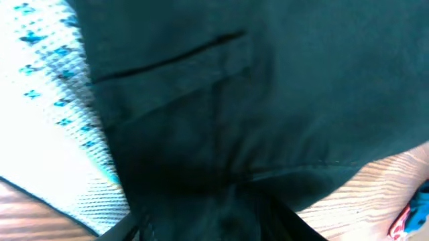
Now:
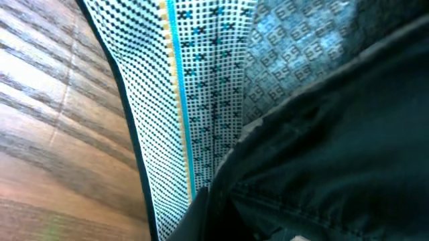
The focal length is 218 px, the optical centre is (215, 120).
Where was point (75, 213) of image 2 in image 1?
out of view
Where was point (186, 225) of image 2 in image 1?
on the gripper
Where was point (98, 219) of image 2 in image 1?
out of view
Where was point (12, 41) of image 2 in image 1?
out of view
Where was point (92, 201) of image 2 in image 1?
out of view
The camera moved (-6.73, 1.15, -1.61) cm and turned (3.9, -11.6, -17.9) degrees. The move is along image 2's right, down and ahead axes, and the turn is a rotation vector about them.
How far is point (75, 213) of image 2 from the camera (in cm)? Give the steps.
In image 1: out of view, so can't triangulate
Estimated depth ≈ 10.6 cm
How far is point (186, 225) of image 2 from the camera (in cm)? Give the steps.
In image 1: it moves with the camera, so can't triangulate
Estimated depth ≈ 6.2 cm
